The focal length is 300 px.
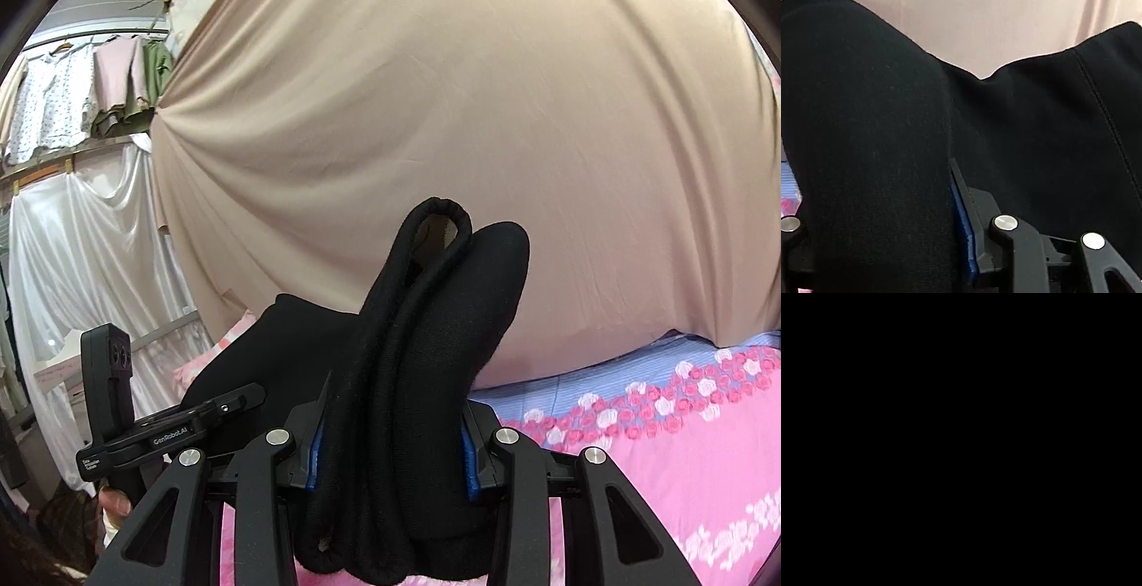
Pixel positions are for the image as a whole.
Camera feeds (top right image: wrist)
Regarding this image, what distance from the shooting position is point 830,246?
3.10 inches

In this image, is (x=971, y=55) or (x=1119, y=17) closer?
(x=971, y=55)

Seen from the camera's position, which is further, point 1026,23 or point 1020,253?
point 1026,23

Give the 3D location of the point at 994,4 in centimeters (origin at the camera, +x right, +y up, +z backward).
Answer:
(5.4, 20.0, -39.8)

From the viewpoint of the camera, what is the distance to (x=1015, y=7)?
1.384ft

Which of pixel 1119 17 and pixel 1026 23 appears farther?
pixel 1119 17

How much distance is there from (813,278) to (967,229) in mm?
48

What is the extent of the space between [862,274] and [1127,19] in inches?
28.62

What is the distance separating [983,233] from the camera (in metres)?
0.091

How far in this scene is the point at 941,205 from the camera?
102 millimetres

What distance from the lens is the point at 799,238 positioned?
77 mm

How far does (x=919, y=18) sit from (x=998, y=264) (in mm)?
346

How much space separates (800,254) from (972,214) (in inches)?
2.11

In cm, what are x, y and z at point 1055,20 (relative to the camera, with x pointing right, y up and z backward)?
(17.7, 21.3, -48.4)

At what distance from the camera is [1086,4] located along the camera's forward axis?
0.498 m

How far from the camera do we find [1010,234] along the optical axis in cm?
8.7

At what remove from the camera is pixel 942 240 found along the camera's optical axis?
95 millimetres
